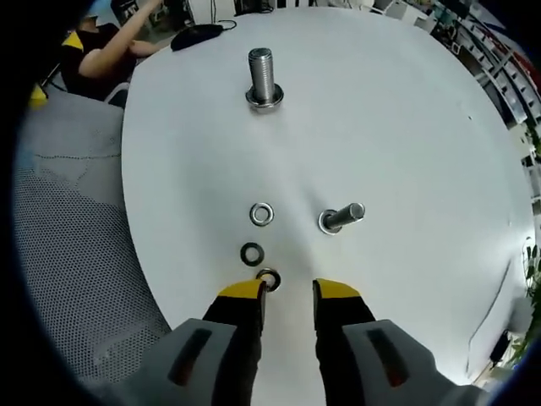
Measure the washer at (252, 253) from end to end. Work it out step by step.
Physical size ≈ 1.9 cm
Edges: (252, 242), (252, 266)
Apparent size = 266 - 242 = 24 px
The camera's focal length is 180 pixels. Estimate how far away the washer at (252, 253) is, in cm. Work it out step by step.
Distance = focal length * physical size / apparent size = 180 * 1.9 / 24 = 14.2 cm
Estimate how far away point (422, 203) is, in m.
0.139
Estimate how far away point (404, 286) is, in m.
0.123
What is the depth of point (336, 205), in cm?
14.1
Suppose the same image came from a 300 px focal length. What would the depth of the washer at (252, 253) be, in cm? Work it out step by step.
Distance = focal length * physical size / apparent size = 300 * 1.9 / 24 = 23.8 cm
